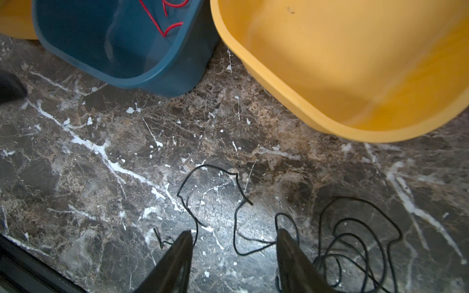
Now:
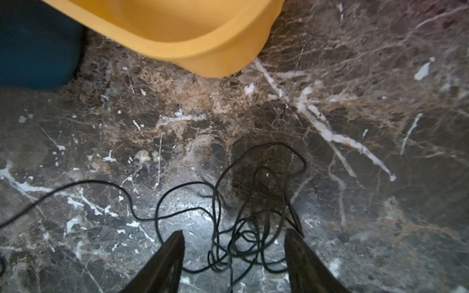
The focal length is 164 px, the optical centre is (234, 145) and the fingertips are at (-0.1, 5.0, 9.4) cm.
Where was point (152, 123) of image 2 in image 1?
[249, 149]
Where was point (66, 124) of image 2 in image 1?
[169, 126]
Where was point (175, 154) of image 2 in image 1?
[263, 181]
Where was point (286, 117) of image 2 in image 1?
[374, 180]
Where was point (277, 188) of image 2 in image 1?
[352, 238]
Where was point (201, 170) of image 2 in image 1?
[284, 201]
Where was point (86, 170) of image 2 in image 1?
[177, 169]
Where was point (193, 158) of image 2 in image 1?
[279, 189]
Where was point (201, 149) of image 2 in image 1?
[289, 184]
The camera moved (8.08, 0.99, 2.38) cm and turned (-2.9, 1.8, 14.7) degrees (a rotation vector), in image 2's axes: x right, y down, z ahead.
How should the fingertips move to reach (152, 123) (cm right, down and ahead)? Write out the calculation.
In image 1: (249, 149)
Lens distortion: small
With the camera's turn undone = (249, 149) rotated by (2.9, -1.8, -14.7) degrees = (243, 138)
Shift in x = 243 - 152 = 91 px
Pixels from centre = 243 - 234 = 9 px
Depth = (focal length · move right - pixels from centre · move ahead) / shift = (164 · 8.08 - 9 · 2.38) / 91 = (1325.12 - 21.42) / 91 = 1303.7 / 91 = 14.3 cm
Right of the camera = (x - centre x) · depth / focal length = (152 - 234) · 14.3 / 164 = -7.2 cm
Down from the camera = (y - centre y) · depth / focal length = (123 - 145) · 14.3 / 164 = -1.9 cm
From the fingertips = (right, down, depth) - fingertips = (-7.2, -1.9, 14.3) - (-0.1, 5.0, 9.4) = (-7.1, -6.9, 4.9) cm
Between the fingers? no
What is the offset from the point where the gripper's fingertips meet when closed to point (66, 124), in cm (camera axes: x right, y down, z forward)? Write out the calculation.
In image 1: (169, 126)
Lens distortion: small
With the camera's turn undone = (169, 126) rotated by (2.9, -1.8, -14.7) degrees = (159, 135)
Shift in x = 159 - 66 = 93 px
Pixels from centre = 159 - 234 = -75 px
Depth = (focal length · move right - pixels from centre · move ahead) / shift = (164 · 8.08 - (-75) · 2.38) / 93 = (1325.12 - (-178.5)) / 93 = 1503.62 / 93 = 16.2 cm
Right of the camera ≈ -16.7 cm
Down from the camera ≈ -1.9 cm
From the fingertips = (right, down, depth) - fingertips = (-16.7, -1.9, 16.2) - (-0.1, 5.0, 9.4) = (-16.6, -6.9, 6.8) cm
Between the fingers? no
